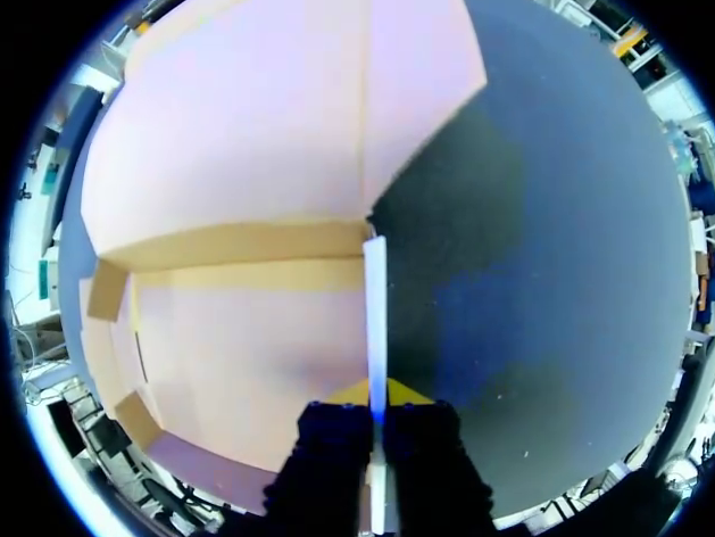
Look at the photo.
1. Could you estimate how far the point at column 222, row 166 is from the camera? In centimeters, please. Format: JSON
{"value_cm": 11.7}
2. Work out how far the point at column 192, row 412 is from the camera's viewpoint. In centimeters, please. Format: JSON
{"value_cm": 11.8}
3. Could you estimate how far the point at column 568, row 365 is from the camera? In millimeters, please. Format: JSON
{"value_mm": 91}
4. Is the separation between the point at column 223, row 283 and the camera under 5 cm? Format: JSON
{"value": false}
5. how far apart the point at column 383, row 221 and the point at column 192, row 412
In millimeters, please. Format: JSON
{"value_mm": 181}
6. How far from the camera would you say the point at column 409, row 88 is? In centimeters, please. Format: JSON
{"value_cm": 10.7}
